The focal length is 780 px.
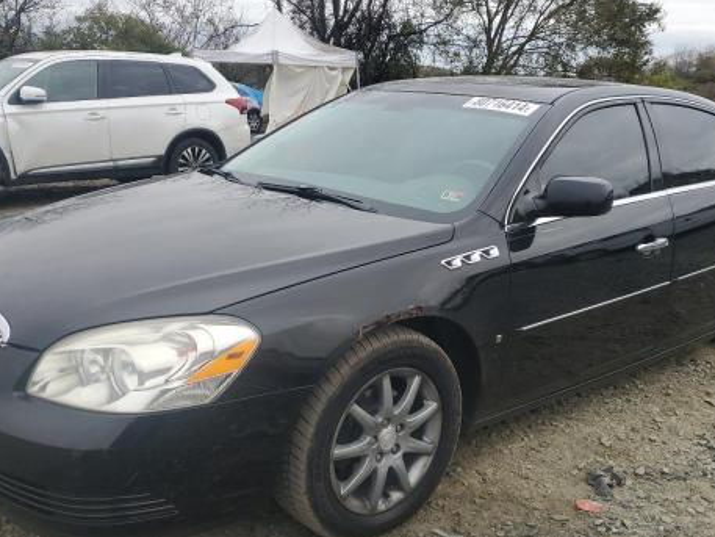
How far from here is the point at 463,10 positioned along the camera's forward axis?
89.2 feet

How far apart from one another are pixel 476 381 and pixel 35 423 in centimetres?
154

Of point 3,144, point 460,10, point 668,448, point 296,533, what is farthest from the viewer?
point 460,10

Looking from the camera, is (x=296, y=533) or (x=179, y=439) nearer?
(x=179, y=439)

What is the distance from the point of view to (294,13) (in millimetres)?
25687

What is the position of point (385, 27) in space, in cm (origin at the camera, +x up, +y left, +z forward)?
(781, -92, 2559)

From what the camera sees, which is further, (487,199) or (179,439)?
(487,199)

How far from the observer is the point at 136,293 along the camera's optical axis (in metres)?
2.24

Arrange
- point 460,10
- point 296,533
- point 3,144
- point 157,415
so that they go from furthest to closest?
1. point 460,10
2. point 3,144
3. point 296,533
4. point 157,415

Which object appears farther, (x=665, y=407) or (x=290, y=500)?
(x=665, y=407)

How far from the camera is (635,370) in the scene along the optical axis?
12.2 ft

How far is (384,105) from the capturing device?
371cm

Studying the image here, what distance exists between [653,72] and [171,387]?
1199 inches

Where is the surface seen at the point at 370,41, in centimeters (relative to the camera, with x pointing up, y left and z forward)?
(731, -41, 2545)

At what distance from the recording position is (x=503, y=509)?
286 centimetres

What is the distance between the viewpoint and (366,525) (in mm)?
2554

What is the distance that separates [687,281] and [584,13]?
26.0 metres

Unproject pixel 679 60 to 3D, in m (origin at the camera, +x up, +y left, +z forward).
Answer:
(8.64, -13.41, 32.66)

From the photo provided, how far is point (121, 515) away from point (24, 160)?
720 cm

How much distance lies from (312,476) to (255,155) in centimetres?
189

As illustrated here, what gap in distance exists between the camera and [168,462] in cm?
209

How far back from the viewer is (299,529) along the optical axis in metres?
2.67

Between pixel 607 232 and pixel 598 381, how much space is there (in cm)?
69
